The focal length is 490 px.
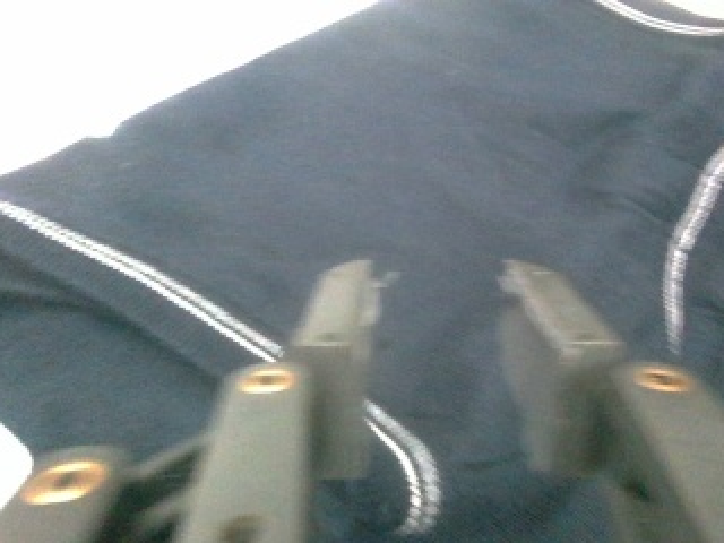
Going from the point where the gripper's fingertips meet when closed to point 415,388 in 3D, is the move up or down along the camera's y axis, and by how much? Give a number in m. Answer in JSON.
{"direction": "down", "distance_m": 0.034}

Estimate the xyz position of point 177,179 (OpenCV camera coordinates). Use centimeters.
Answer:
(-8.1, -4.1, 22.1)

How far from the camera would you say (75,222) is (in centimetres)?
19.5

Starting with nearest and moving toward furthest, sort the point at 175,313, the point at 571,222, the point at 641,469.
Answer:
the point at 641,469 < the point at 175,313 < the point at 571,222

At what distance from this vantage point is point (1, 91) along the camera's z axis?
0.25 metres

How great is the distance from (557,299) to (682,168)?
207 mm

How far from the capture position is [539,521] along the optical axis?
0.14 meters

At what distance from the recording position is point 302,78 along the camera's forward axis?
259mm

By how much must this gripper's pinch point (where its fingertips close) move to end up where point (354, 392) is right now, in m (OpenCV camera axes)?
(-0.018, 0.013, -0.035)

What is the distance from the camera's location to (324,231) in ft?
0.69

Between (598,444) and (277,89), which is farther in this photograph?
(277,89)

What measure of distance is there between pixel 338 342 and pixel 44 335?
0.14 metres

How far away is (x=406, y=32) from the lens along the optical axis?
0.29 meters

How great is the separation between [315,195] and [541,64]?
6.61 inches

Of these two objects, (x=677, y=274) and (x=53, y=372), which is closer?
(x=53, y=372)

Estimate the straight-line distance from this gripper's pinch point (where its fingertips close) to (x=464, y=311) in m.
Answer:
0.08

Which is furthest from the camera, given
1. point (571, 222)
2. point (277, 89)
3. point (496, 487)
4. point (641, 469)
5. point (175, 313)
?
point (277, 89)

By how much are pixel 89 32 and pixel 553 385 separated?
1.040 feet

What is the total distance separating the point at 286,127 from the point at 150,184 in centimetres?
6.9

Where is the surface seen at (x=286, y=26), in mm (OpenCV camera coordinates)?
(-47, -155, 310)

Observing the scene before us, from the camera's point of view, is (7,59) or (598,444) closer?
(598,444)

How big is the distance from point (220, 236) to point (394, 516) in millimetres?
126

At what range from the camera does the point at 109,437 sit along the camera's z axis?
6.05 inches

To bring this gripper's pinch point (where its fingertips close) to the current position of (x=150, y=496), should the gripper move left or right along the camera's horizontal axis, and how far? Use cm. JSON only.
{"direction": "left", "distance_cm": 4.4}

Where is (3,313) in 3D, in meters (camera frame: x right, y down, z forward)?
(-0.124, 0.015, 0.176)

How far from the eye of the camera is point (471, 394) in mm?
167

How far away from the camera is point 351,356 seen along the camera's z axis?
0.08 m
